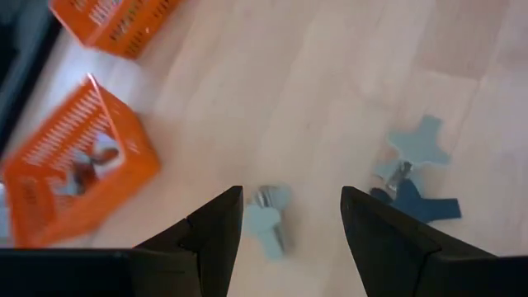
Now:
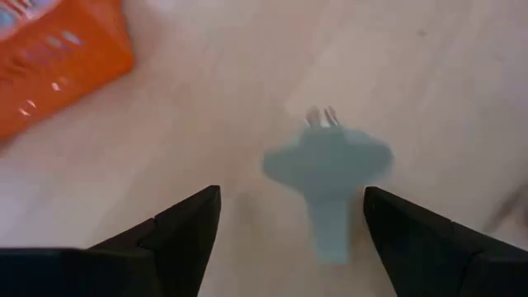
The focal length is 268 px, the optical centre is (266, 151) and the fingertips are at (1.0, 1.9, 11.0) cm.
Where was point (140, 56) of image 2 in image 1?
[163, 160]
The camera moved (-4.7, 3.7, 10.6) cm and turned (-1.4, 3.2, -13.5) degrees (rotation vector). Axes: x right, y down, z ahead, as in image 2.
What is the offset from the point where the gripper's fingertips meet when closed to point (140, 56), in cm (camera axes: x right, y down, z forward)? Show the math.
In image 1: (163, 160)
Lens distortion: small
Without the rotation = (163, 160) rotated by (1.4, -3.2, 13.5) degrees = (147, 127)
Parallax in y = 127 - 56 = 71 px
Pixels from centre = 127 - 151 = -24 px
Depth = (focal length * move down - pixels from centre * move ahead) / parallax = (268 * 3.7 - (-24) * 10.6) / 71 = (991.6 - (-254.4)) / 71 = 1246 / 71 = 17.5 cm
Right of the camera = (x - centre x) * depth / focal length = (140 - 266) * 17.5 / 268 = -8.2 cm
Down from the camera = (y - centre y) * depth / focal length = (56 - 151) * 17.5 / 268 = -6.2 cm
Offset = (right, down, depth) - fingertips = (-8.2, -6.2, 17.5) - (1.0, 1.9, 11.0) = (-9.2, -8.1, 6.5) cm
Between the fingers? no
